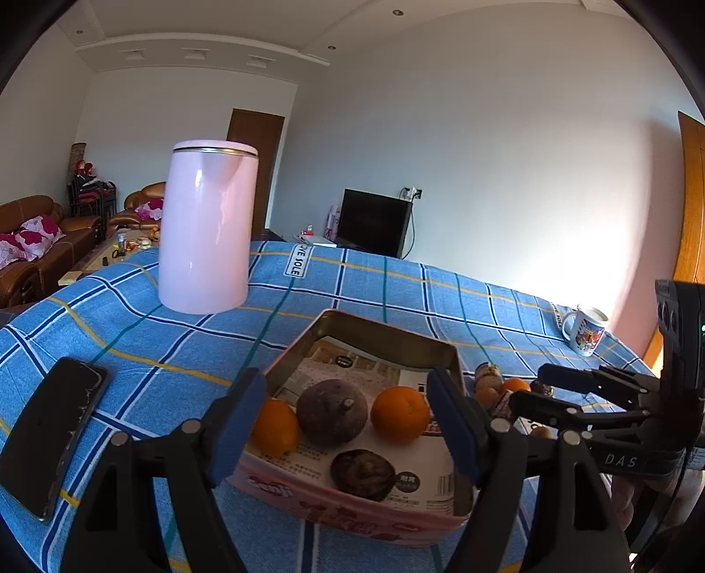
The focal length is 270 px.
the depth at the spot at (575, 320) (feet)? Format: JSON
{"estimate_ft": 1.5}

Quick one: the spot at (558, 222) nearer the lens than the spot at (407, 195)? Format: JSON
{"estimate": true}

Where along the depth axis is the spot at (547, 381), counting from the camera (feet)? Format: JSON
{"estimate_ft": 0.6}

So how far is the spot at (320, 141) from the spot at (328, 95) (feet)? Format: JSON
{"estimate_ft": 2.2}

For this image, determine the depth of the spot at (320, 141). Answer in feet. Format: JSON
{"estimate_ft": 9.4}

